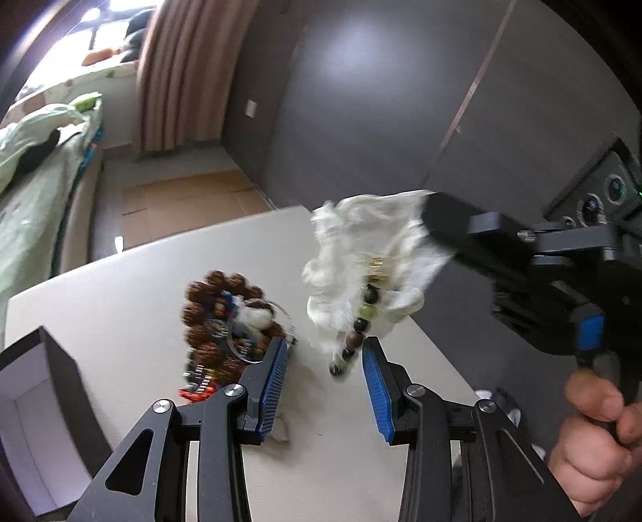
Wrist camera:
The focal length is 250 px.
Determine whether pixel (x=328, y=361) is positioned at a distance of less than 500 mm from the camera.

Yep

Estimate how far from the lens the white table at (x=120, y=281) is. Answer in mm.

179 mm

